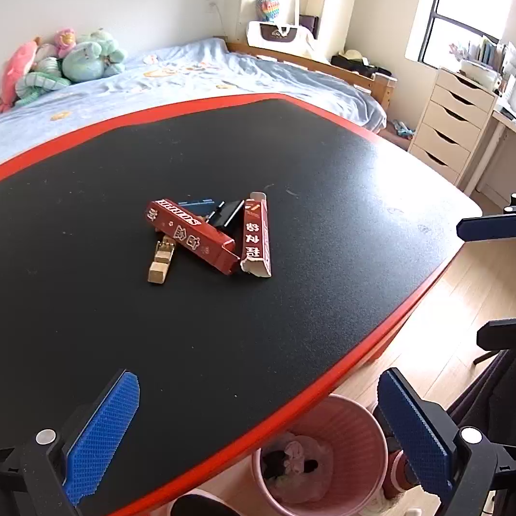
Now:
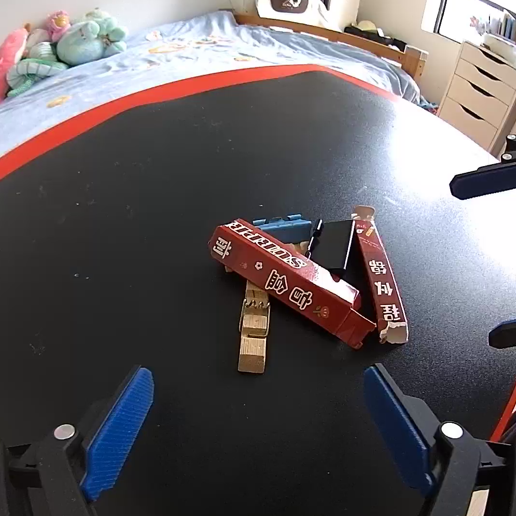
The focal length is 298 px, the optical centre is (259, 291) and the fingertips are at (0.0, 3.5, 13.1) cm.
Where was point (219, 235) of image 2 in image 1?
[151, 207]
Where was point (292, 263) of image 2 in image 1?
[191, 222]
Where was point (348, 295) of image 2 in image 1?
[223, 241]
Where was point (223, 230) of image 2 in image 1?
[154, 204]
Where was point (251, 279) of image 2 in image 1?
[166, 232]
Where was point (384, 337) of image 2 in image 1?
[246, 267]
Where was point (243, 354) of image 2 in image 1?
[151, 270]
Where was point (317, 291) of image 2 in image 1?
[202, 237]
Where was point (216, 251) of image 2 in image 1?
[149, 216]
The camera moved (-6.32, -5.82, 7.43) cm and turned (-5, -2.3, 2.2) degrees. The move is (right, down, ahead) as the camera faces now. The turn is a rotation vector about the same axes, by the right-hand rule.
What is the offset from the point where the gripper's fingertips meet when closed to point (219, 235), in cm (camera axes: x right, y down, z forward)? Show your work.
In image 1: (151, 207)
Lens distortion: too large to triangulate
Depth ≈ 15.2 cm
Right of the camera = (x − centre x) × depth ÷ focal length = (219 − 259) × 15.2 ÷ 298 = -2.0 cm
Down from the camera = (y − centre y) × depth ÷ focal length = (235 − 291) × 15.2 ÷ 298 = -2.9 cm
Offset = (right, down, depth) − fingertips = (-2.0, -2.9, 15.2) − (0.0, 3.5, 13.1) = (-2.0, -6.4, 2.1) cm
Is that point where the fingertips would close? no
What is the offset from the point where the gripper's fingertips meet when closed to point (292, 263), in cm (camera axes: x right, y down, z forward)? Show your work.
In image 1: (191, 222)
Lens distortion: small
Without the rotation = (191, 222) rotated by (5, 2.3, -2.2) degrees = (199, 197)
Disparity in x = 199 − 292 = -93 px
Pixels from centre = 199 − 259 = -60 px
Depth = (focal length × move right − pixels from centre × move ahead) ÷ disparity = (298 × (-6.32) − (-60) × 7.43) ÷ (-93) = (-1883.36 − (-445.8)) ÷ (-93) = -1437.56 ÷ (-93) = 15.5 cm
Right of the camera = (x − centre x) × depth ÷ focal length = (292 − 259) × 15.5 ÷ 298 = 1.7 cm
Down from the camera = (y − centre y) × depth ÷ focal length = (263 − 291) × 15.5 ÷ 298 = -1.5 cm
Offset = (right, down, depth) − fingertips = (1.7, -1.5, 15.5) − (0.0, 3.5, 13.1) = (1.7, -5.0, 2.4) cm
Is that point where the fingertips would close? no
